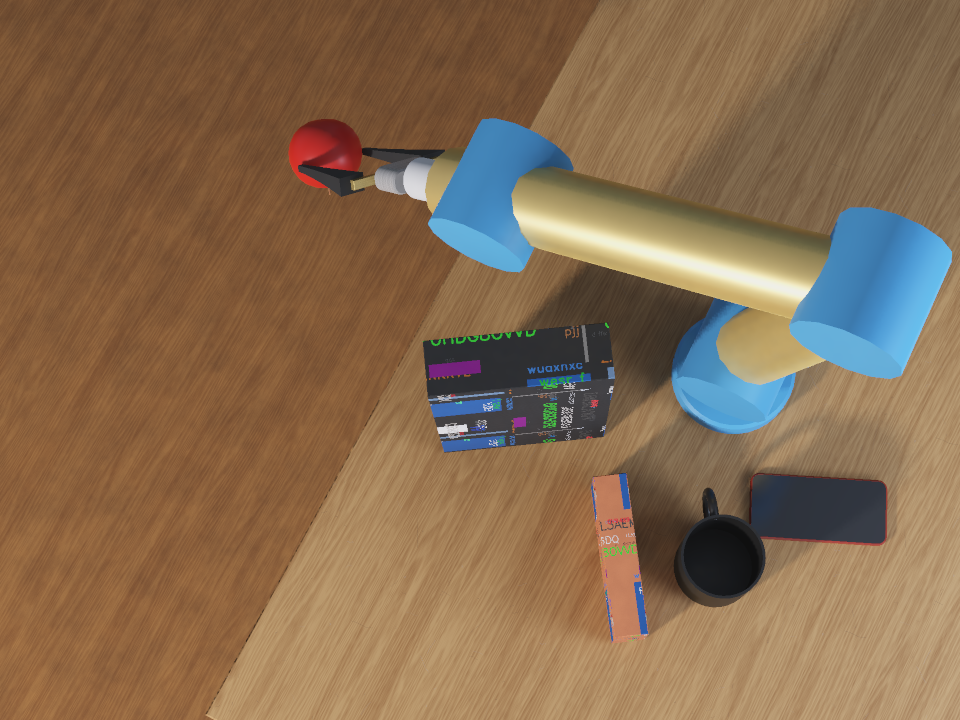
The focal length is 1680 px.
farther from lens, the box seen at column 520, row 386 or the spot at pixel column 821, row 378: The spot at pixel column 821, row 378
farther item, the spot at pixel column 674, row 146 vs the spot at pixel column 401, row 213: The spot at pixel column 401, row 213
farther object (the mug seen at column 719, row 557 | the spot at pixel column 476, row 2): The spot at pixel column 476, row 2
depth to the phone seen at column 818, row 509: 1.9 m
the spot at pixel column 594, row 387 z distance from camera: 1.7 m
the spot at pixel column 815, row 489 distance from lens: 1.9 m
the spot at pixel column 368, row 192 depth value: 3.0 m
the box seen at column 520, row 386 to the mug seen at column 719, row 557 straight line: 0.4 m
